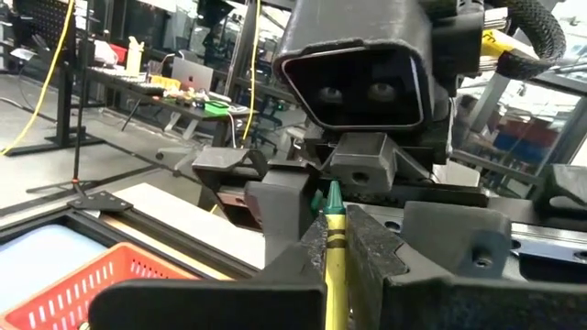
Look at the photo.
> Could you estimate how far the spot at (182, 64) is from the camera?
203 cm
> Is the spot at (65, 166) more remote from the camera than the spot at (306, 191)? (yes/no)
yes
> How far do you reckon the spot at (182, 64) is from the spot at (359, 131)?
218 cm
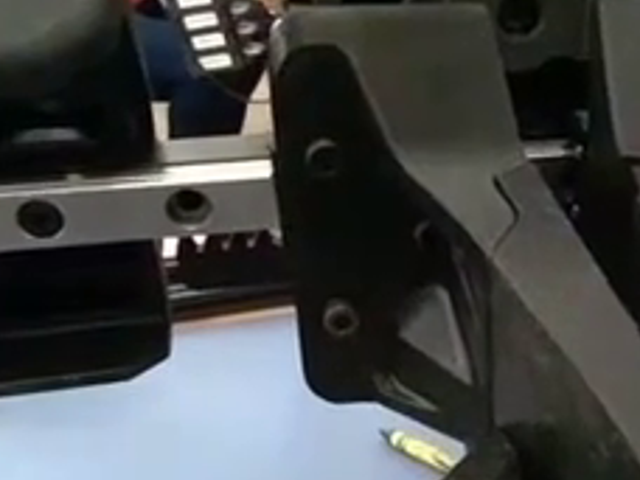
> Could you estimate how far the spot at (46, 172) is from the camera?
15 cm
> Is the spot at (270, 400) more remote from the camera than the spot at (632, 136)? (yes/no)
yes
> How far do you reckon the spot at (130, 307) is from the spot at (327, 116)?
6 cm
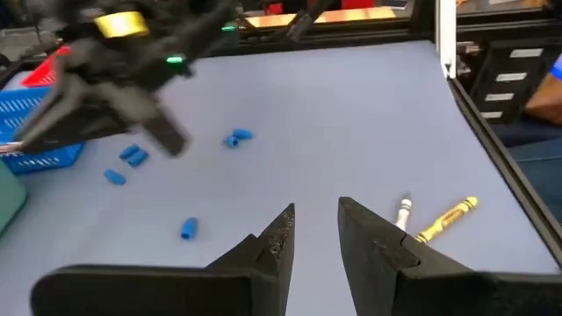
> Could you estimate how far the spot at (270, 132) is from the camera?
36 cm
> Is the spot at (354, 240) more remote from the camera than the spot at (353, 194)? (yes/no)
no
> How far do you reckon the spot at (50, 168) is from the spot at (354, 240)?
40 cm
